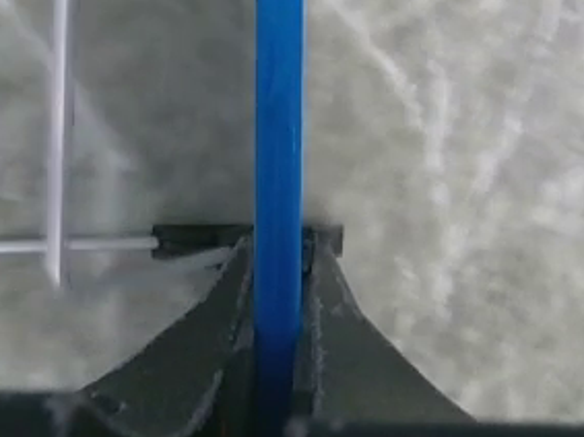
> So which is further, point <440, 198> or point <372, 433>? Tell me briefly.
Checking point <440, 198> against point <372, 433>, the farther from the camera turns out to be point <440, 198>.
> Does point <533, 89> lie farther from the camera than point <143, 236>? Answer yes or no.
Yes.
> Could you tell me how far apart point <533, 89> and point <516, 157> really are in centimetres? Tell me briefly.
Between point <533, 89> and point <516, 157>, the distance is 3.5 centimetres.
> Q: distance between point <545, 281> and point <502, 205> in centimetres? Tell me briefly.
Measured point to point, point <545, 281> and point <502, 205> are 4.8 centimetres apart.
